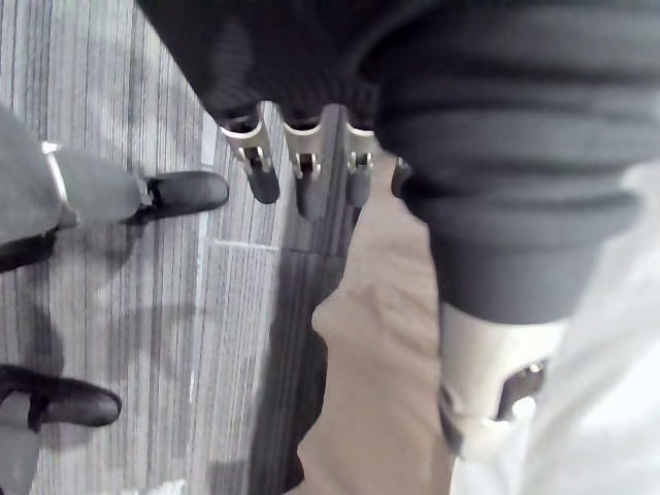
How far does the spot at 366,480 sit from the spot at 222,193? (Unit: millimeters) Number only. 466
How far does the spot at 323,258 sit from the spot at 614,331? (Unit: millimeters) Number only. 511
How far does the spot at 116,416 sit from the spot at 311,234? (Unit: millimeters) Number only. 470
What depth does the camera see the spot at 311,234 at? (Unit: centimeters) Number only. 62.5
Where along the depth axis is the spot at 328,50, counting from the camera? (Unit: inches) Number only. 2.5
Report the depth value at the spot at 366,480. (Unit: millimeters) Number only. 358
